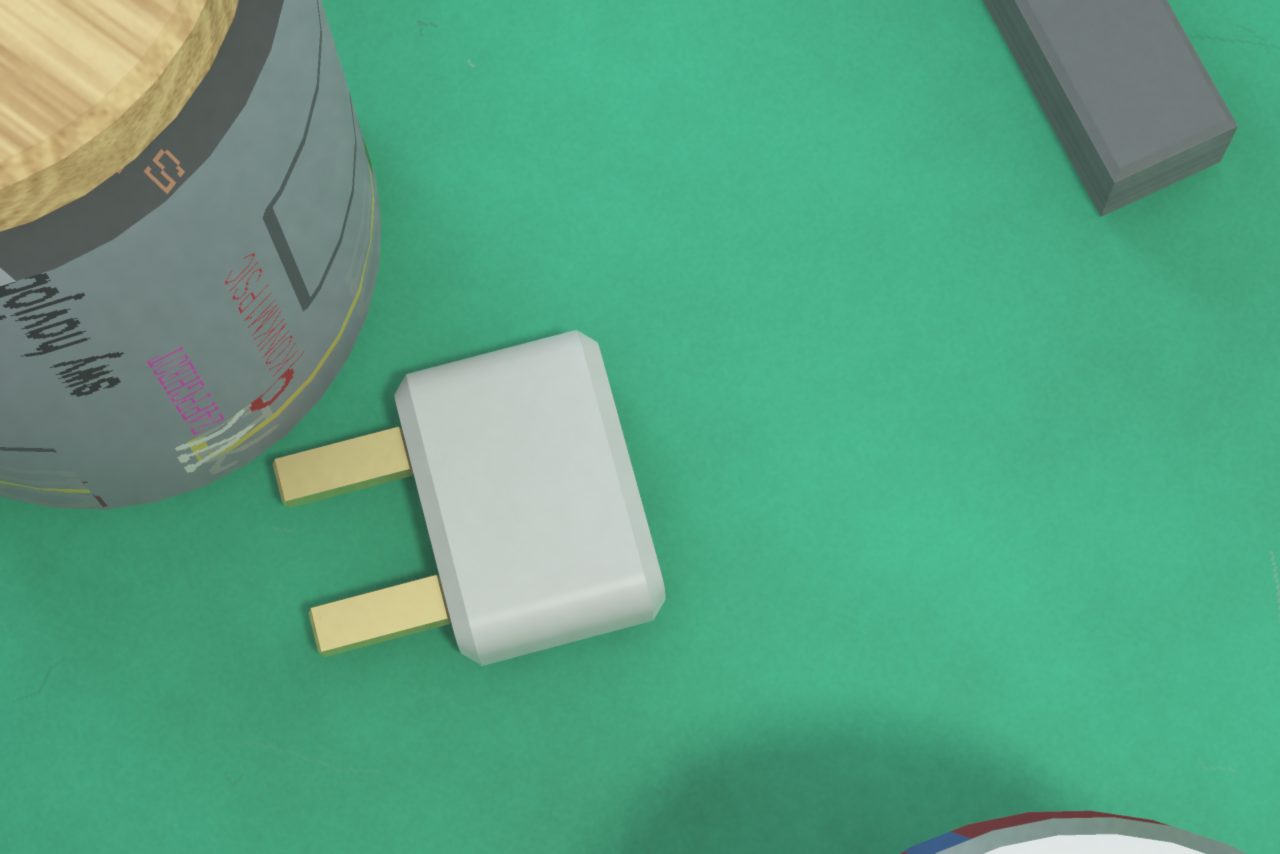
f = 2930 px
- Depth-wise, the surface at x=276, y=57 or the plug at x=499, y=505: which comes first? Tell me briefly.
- The surface at x=276, y=57 is closest.
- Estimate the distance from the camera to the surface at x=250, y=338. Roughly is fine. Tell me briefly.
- 0.37 m from the camera.
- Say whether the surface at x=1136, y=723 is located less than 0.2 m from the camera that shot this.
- No
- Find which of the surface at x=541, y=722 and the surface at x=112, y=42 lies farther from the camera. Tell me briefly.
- the surface at x=541, y=722
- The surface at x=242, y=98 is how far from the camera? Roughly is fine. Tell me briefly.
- About 0.32 m from the camera.
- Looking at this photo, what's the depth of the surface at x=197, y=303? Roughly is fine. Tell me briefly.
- Looks like 0.35 m.
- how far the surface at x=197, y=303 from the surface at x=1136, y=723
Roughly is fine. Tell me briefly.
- Roughly 0.15 m.
